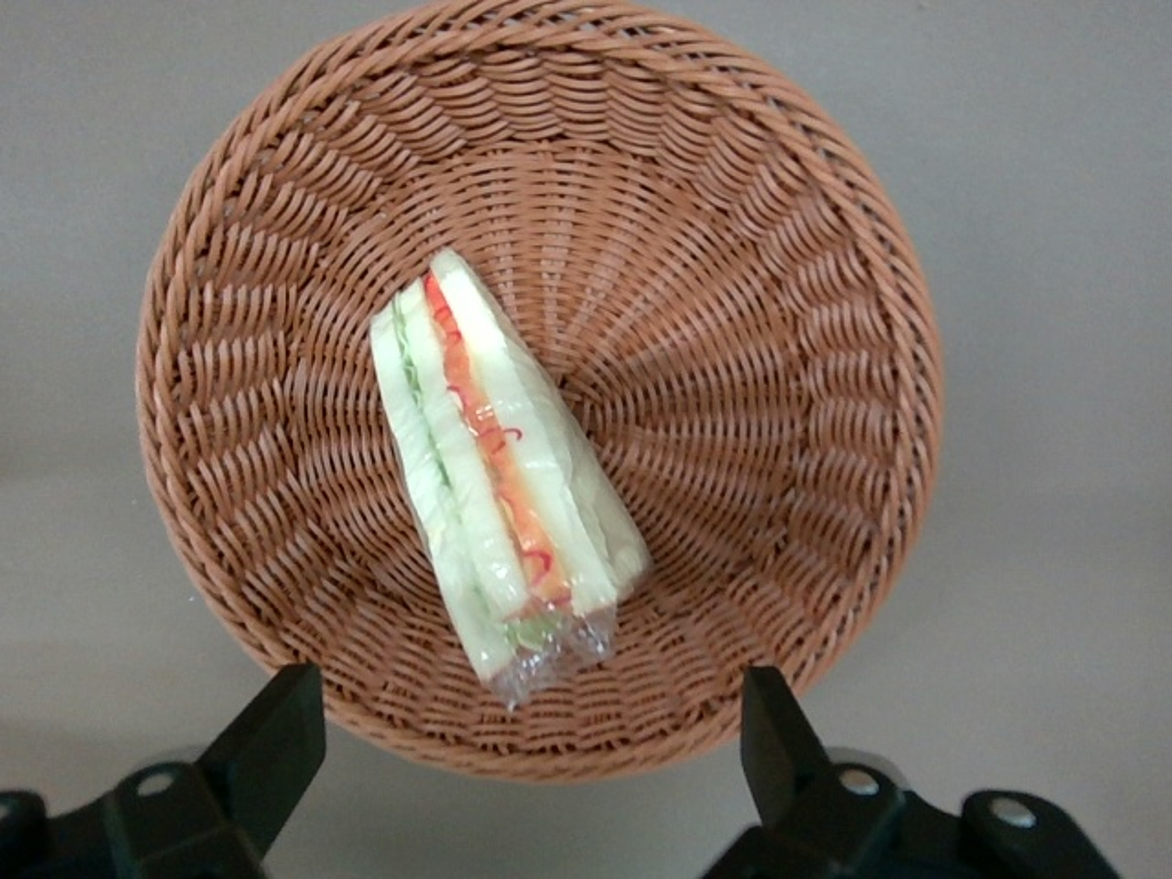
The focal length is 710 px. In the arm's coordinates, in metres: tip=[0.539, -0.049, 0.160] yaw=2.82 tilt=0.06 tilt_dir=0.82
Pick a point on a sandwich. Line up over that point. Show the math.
Sandwich: pixel (504, 486)
Spot straight below the gripper: (550, 608)
Offset right in the picture ≈ -0.015 m
Offset up in the picture ≈ 0.030 m
Picture right, in the arm's axes = (cos(yaw), sin(yaw)) = (cos(2.82), sin(2.82)) = (-0.949, 0.316)
Picture up, in the arm's axes = (-sin(yaw), cos(yaw)) = (-0.316, -0.949)
Move = offset right × picture right + offset up × picture up = -0.015 × (-0.949, 0.316) + 0.030 × (-0.316, -0.949) = (0.005, -0.033) m
Target = tip + move = (0.539, -0.049) + (0.005, -0.033) = (0.544, -0.082) m
Distance to move = √(0.005² + (-0.033)²) = 0.033 m
Lined up to begin with (within 0.02 m)? 0.033 ≥ 0.02, so no
